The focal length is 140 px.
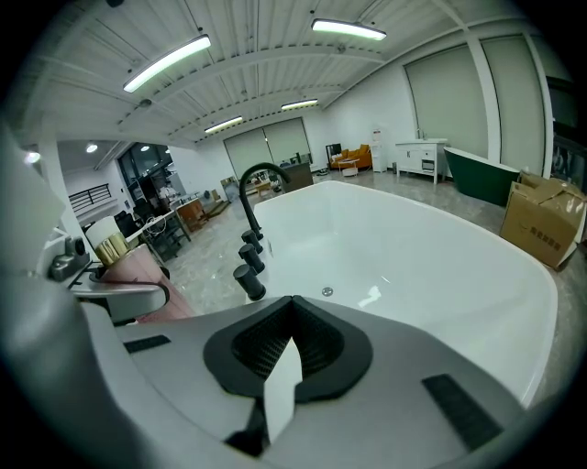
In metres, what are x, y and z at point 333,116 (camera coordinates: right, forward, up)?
(1.525, 4.499, 4.620)

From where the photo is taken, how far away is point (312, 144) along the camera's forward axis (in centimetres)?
531.4

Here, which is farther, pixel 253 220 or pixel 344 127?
pixel 344 127

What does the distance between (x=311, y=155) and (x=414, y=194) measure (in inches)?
190.21

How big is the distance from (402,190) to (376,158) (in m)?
1.98

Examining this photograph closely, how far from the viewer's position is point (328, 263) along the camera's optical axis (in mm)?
994

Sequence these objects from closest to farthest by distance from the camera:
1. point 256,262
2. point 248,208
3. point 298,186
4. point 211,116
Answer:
point 256,262 → point 248,208 → point 298,186 → point 211,116

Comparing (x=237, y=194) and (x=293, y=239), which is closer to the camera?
(x=293, y=239)

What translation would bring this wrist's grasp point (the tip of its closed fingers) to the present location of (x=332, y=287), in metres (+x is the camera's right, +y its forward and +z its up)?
(0.239, 0.707, -0.290)

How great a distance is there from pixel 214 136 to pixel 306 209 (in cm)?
601.1

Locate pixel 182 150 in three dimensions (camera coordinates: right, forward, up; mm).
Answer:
(-4705, 4376, 3427)

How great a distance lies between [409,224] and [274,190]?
440.2cm

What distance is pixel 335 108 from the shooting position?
4151 mm

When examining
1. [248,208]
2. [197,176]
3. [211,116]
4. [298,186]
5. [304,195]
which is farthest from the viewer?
[197,176]

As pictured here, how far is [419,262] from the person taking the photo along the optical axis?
1.586 feet

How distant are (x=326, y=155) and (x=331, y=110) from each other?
189.7cm

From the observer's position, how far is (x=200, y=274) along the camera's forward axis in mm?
1490

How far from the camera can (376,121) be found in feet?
9.55

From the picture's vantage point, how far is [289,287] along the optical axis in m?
0.92

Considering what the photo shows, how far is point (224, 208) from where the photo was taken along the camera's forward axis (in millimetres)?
4541

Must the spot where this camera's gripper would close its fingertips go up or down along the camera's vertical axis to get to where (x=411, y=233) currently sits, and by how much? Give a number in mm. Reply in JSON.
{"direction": "up", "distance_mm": 49}

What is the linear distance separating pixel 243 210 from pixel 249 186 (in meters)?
2.56

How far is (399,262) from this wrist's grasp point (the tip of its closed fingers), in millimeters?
736

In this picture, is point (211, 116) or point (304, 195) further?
point (211, 116)

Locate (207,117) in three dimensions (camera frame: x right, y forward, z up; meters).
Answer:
(-2.573, 2.982, 3.378)

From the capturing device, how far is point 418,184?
2.02m

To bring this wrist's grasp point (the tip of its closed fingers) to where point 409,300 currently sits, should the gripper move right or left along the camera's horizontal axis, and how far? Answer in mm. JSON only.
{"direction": "right", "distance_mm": 562}
